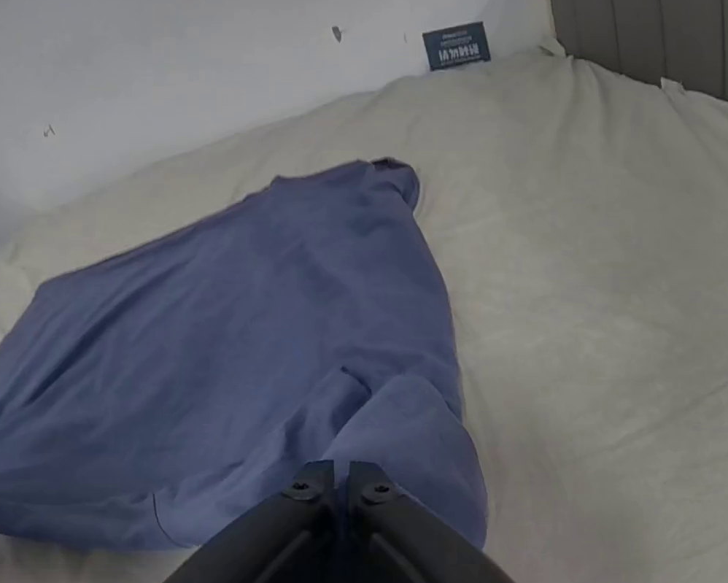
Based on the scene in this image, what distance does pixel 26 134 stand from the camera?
3.375 feet

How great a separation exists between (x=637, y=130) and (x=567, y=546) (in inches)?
19.77

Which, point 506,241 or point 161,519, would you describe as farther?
point 506,241

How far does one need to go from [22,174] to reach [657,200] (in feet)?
5.670

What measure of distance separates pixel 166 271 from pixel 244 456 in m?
0.313

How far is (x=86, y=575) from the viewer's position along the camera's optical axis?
21.2 centimetres

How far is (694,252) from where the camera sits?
0.916 feet

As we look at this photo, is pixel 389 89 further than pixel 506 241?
Yes

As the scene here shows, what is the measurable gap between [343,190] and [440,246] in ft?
0.491

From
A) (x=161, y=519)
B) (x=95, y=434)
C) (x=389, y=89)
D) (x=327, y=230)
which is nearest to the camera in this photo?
(x=161, y=519)

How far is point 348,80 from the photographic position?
1055mm

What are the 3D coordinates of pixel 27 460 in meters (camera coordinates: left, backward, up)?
(0.320, -0.289, -0.166)

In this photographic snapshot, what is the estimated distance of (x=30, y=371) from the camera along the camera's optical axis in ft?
1.302

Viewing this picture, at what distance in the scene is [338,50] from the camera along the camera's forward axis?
100.3 centimetres

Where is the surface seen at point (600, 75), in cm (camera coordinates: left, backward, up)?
(-45.3, -63.6, 40.2)

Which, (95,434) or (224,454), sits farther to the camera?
(95,434)

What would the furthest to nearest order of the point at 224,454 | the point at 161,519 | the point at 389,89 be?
the point at 389,89
the point at 224,454
the point at 161,519

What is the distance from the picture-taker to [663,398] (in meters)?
0.214

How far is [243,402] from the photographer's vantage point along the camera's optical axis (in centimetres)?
30.3

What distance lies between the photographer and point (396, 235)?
1.266 ft

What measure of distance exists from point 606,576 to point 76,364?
50.7 cm

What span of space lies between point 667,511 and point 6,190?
1854 millimetres

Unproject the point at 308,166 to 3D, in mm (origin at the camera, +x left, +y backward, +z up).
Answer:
(88, -642, 200)
